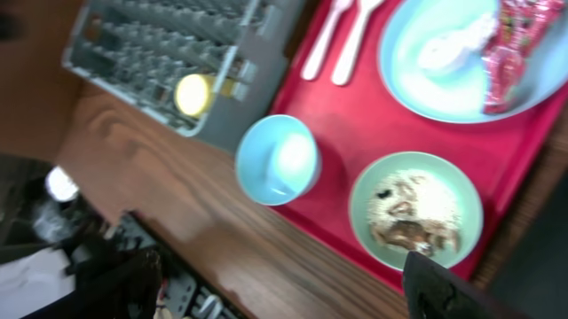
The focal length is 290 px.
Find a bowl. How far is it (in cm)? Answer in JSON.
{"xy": [279, 159], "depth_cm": 41.8}
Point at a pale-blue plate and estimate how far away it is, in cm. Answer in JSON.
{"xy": [445, 97], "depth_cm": 32.4}
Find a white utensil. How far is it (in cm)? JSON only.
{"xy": [324, 40], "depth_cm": 41.0}
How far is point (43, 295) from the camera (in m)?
0.309
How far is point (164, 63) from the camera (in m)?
0.569
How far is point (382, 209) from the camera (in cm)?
32.3
